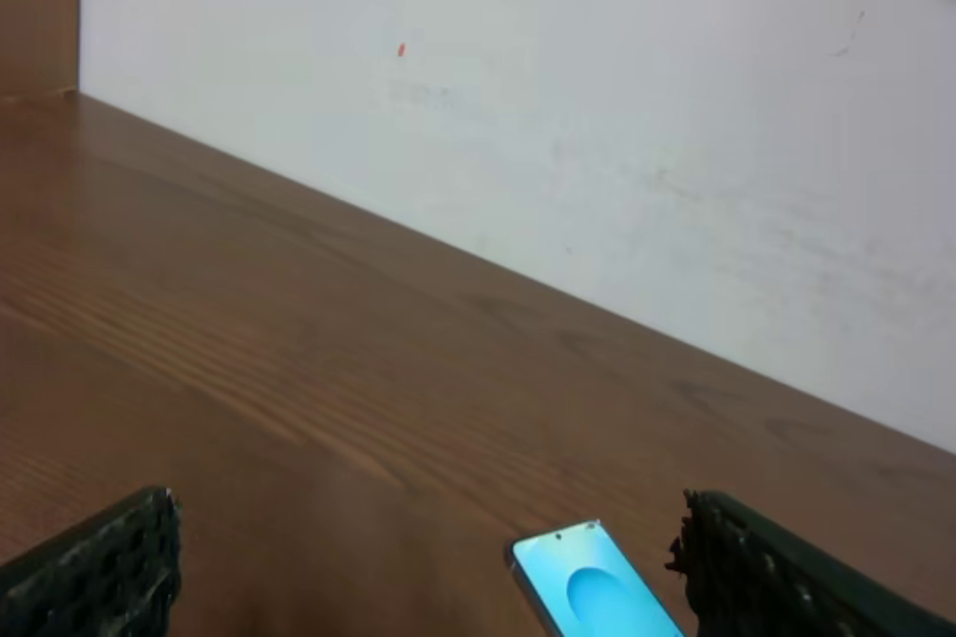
In gripper terms, how much left/right and up/down until the tool tip points at the phone @ (592, 598) (m)? Answer in JSON. Count right and down as positive.
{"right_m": 0.083, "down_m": 0.183}

What is the remaining forward travel for the fingers to reach the phone @ (592, 598) (m)? Answer in JSON.
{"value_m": 0.128}

